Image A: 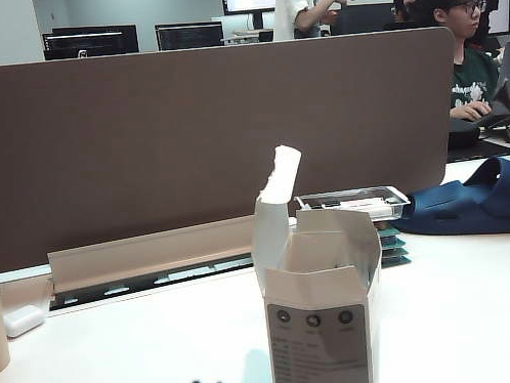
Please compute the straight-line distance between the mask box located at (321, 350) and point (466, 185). around 64.1 cm
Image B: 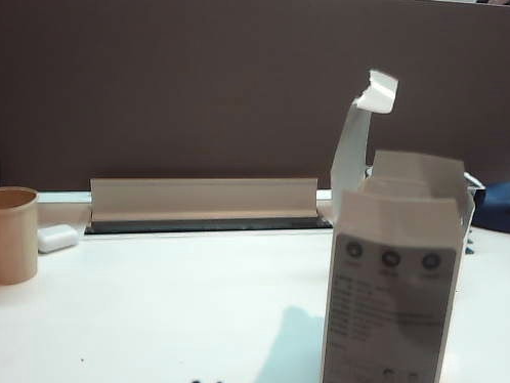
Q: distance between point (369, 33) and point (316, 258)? around 38.6 cm
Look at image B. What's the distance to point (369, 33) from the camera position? around 76.6 cm
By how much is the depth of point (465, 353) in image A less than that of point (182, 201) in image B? 24.2 cm
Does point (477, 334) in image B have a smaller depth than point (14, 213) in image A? yes
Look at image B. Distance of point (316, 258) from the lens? around 62.6 cm
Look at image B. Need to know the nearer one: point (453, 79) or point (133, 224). point (133, 224)
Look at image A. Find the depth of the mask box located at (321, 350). around 34.0 cm
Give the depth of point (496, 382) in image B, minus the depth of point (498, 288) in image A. -23.7 cm
